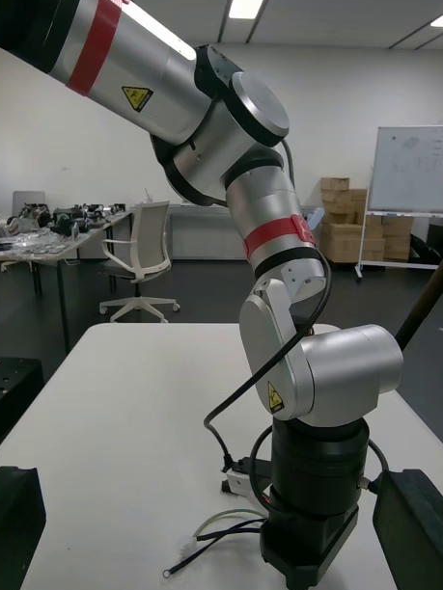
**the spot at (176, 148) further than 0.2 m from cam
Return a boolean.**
True

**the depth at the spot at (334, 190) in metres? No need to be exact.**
About 4.9 m

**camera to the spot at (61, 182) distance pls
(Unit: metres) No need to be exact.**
About 4.7 m

